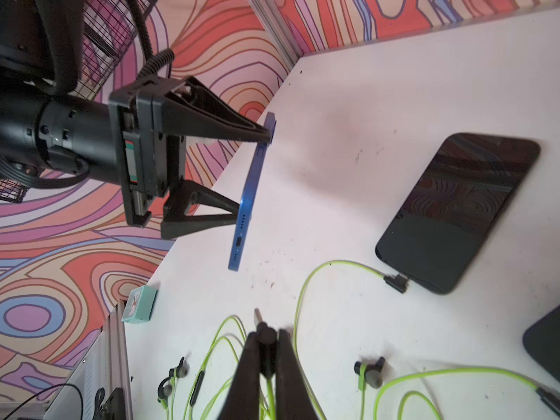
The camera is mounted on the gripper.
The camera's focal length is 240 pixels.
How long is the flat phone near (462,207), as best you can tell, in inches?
Approximately 6.0 inches
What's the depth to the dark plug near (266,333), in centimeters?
Approximately 8.8 centimeters
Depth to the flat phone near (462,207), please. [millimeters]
Approximately 216 millimeters
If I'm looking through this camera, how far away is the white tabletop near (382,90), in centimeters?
Approximately 35.4 centimeters
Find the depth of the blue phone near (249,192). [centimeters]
Approximately 15.8 centimeters
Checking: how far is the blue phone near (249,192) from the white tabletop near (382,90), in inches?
Approximately 12.2 inches
